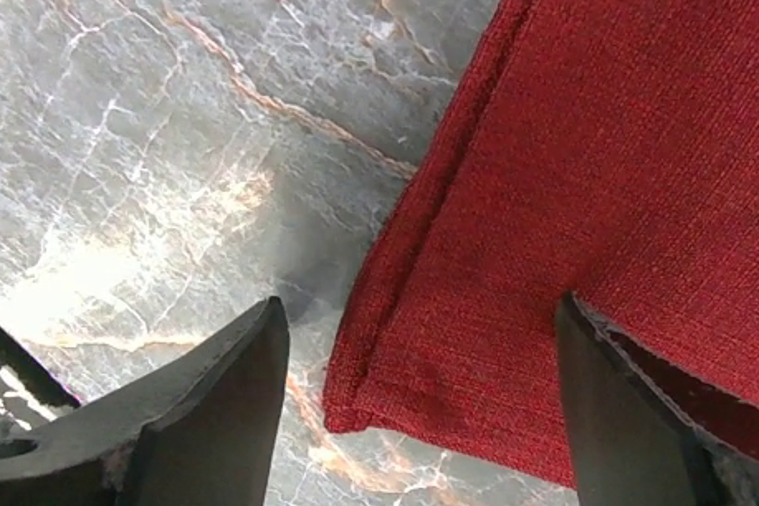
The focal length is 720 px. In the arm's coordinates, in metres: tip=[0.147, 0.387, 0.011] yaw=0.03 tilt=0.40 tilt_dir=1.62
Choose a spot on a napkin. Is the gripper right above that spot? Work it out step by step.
Napkin: pixel (458, 364)
Spot straight below the gripper: (420, 314)
Error right in the picture ≈ 0.008 m
Error up in the picture ≈ -0.012 m
Picture right, in the arm's axes = (cos(yaw), sin(yaw)) = (cos(0.03), sin(0.03)) = (1.000, 0.030)
Picture up, in the arm's axes = (-sin(yaw), cos(yaw)) = (-0.030, 1.000)
Move = error right · picture right + error up · picture up = 0.008 · (1.000, 0.030) + (-0.012) · (-0.030, 1.000) = (0.008, -0.012) m
Target = tip + move = (0.147, 0.387) + (0.008, -0.012) = (0.155, 0.375) m
Distance to move = √(0.008² + (-0.012)²) = 0.014 m
Lined up (within 0.02 m)? 0.014 < 0.02, so yes
